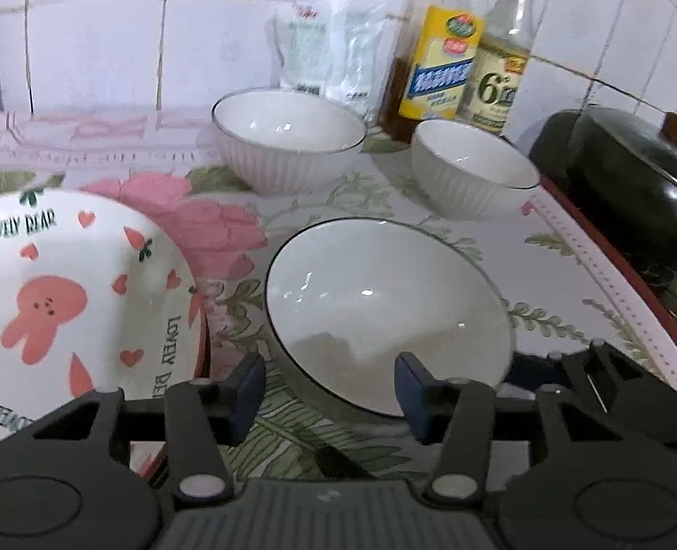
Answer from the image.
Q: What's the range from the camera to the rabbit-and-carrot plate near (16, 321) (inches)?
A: 6.7 inches
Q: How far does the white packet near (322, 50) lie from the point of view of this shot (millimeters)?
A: 381 millimeters
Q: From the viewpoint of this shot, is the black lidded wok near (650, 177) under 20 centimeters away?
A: no
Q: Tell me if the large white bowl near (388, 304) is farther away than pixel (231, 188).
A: no
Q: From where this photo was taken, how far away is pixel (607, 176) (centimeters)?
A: 41.8 centimeters
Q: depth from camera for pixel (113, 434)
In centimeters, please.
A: 7.3 centimeters
